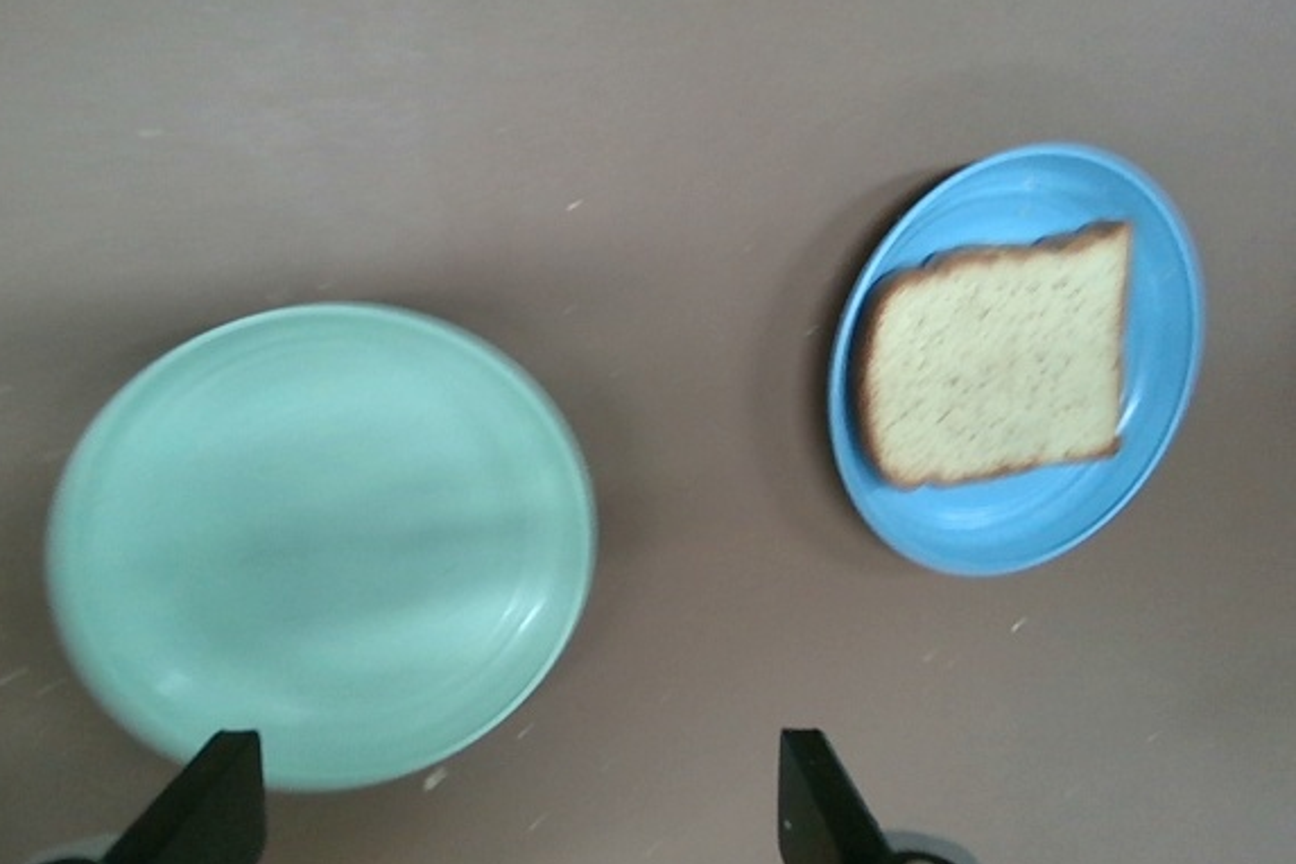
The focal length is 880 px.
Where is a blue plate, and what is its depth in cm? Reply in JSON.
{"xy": [1027, 193], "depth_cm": 39.9}
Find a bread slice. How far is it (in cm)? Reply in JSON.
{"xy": [991, 349], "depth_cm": 39.8}
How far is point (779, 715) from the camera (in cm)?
44.7
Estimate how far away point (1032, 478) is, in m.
0.437
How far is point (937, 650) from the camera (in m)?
0.462
